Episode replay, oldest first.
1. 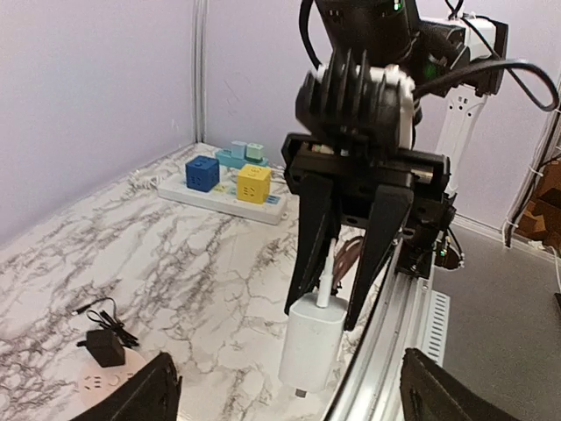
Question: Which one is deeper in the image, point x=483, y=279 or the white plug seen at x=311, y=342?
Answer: point x=483, y=279

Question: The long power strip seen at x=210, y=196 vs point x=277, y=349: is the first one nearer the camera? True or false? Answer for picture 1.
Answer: false

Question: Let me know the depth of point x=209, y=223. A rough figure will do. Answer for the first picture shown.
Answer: 60cm

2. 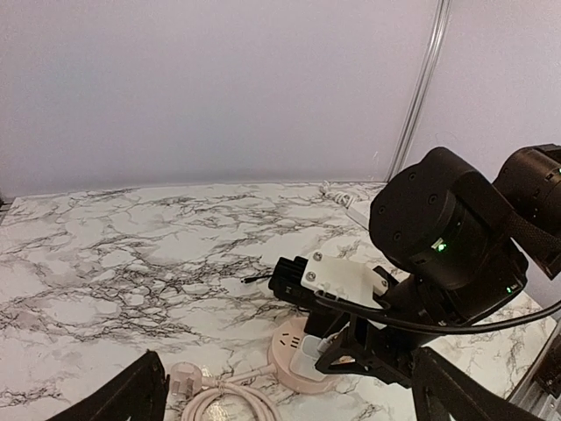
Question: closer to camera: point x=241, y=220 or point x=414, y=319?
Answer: point x=414, y=319

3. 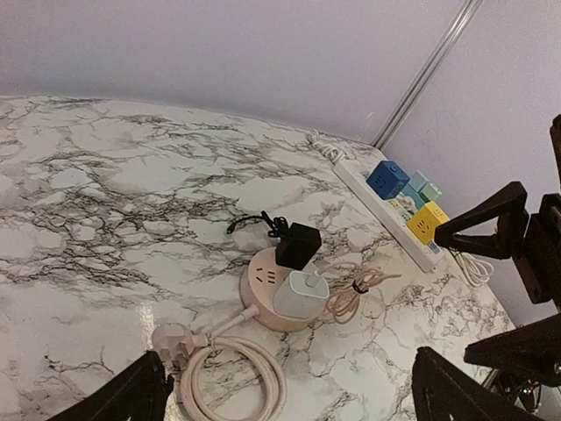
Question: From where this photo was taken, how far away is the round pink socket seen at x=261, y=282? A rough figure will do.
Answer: 31cm

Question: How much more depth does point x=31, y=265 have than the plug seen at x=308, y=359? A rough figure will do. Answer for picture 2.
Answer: 7cm

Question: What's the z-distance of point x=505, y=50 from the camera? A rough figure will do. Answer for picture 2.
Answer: 58cm

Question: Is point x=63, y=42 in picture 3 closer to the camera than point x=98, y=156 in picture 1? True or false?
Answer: true

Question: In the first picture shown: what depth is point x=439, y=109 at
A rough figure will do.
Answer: 62cm

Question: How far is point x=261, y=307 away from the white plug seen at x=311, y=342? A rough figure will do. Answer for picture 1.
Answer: 32cm

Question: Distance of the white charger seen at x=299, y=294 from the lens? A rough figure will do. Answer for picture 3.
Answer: 27cm

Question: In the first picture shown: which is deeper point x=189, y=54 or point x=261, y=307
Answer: point x=189, y=54

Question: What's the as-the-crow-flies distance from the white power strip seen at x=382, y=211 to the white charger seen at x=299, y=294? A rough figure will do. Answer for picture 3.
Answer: 36cm

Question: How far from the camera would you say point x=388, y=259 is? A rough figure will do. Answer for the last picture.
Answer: 50cm

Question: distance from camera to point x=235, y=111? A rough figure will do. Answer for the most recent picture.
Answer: 66cm

